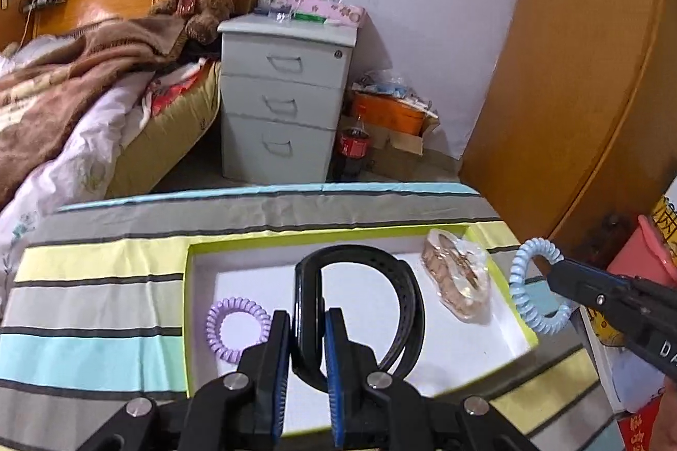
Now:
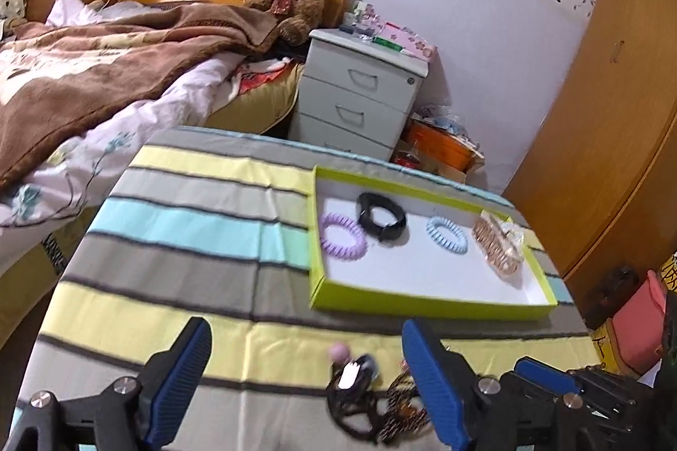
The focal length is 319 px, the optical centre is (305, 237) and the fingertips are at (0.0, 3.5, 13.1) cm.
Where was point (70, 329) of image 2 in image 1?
out of view
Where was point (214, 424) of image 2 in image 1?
out of view
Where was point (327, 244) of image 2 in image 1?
[223, 349]
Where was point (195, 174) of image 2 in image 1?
[73, 278]
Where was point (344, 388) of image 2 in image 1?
out of view
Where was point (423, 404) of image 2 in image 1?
out of view
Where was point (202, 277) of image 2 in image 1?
[92, 423]
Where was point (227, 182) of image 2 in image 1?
[104, 282]
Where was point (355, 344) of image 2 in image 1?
out of view
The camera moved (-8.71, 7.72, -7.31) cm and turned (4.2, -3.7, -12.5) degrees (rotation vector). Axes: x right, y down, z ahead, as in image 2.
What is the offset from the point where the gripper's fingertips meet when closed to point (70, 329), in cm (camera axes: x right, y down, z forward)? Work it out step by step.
Same point in image 1: out of view, so can't triangulate
Estimated depth: about 16.7 cm
Right of the camera: about -16.0 cm
Down from the camera: about 6.3 cm
Offset = (right, down, depth) - fingertips = (-16.0, 6.3, 16.7) - (0.0, 3.5, 13.1) = (-16.0, 2.8, 3.6) cm
Between the fingers? no
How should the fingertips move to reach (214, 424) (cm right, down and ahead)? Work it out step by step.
Same point in image 1: out of view, so can't triangulate
Estimated depth: about 15.8 cm
Right of the camera: about -5.4 cm
Down from the camera: about 11.0 cm
Offset = (right, down, depth) - fingertips = (-5.4, 11.0, 15.8) - (0.0, 3.5, 13.1) = (-5.4, 7.5, 2.7) cm
Between the fingers? no
